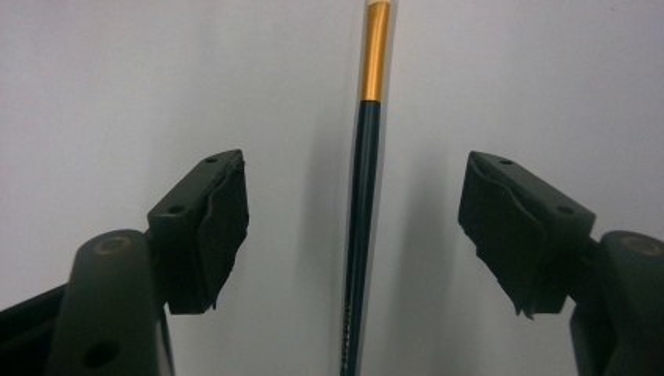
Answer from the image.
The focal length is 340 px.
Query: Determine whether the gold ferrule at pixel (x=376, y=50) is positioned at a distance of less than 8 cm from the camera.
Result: no
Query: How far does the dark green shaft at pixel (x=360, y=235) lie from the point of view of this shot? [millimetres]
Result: 125 mm
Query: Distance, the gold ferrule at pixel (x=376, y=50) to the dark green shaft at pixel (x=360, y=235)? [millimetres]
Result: 67 mm
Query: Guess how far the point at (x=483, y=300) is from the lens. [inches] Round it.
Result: 5 in
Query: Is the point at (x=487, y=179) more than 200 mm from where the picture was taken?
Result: no
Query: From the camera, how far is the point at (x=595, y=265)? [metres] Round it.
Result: 0.06 m
